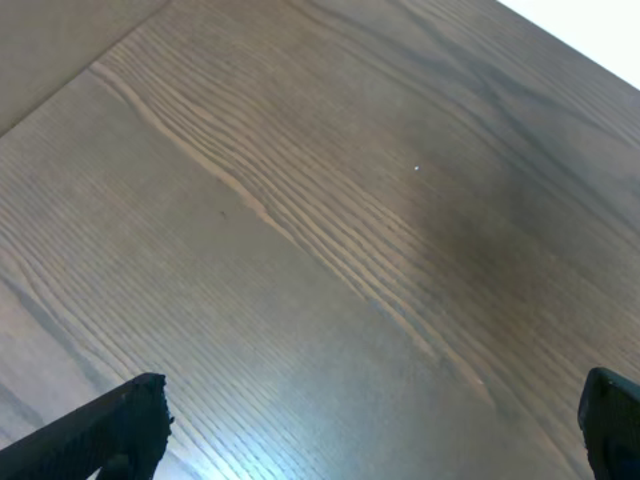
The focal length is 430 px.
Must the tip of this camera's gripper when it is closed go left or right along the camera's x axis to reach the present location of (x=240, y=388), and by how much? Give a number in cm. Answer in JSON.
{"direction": "left", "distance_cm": 7.3}

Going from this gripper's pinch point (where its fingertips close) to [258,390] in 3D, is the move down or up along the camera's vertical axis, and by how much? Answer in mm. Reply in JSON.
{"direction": "down", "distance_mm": 89}

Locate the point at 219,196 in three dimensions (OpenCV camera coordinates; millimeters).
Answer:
(-92, -40, 415)

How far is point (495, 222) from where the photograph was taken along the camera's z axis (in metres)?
0.39

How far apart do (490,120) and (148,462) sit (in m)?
0.42

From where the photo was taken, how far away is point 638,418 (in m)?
0.07

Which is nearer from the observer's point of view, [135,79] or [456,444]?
[456,444]

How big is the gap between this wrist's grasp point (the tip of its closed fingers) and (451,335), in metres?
0.29

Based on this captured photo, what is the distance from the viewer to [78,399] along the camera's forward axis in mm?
372

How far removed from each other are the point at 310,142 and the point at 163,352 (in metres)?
0.23

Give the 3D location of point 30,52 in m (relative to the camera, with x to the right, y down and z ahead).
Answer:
(-0.301, -0.196, 0.483)

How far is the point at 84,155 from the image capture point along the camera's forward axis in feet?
1.44

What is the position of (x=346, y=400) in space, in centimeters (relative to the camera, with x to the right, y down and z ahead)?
(2.2, 13.1, 35.2)

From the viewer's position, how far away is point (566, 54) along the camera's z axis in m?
0.43

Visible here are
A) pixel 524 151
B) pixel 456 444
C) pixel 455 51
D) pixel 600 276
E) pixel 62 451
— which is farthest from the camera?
pixel 455 51

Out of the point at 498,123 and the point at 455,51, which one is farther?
the point at 455,51

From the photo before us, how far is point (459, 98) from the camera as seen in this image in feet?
1.40

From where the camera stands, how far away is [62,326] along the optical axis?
39.1 cm

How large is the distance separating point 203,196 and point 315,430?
229 mm

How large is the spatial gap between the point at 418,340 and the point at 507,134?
22.2 centimetres

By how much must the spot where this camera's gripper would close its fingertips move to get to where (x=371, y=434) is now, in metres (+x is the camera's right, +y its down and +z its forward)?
(0.032, 0.121, 0.248)

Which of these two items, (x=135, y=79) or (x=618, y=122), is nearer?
(x=618, y=122)

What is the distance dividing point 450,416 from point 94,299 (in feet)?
1.04

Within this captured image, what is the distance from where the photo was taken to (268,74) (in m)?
0.45

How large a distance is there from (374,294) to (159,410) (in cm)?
29.1

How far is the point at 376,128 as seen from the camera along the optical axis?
0.42 meters

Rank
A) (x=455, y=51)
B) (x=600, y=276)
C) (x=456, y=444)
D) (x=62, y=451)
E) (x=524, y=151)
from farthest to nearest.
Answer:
1. (x=455, y=51)
2. (x=524, y=151)
3. (x=600, y=276)
4. (x=456, y=444)
5. (x=62, y=451)
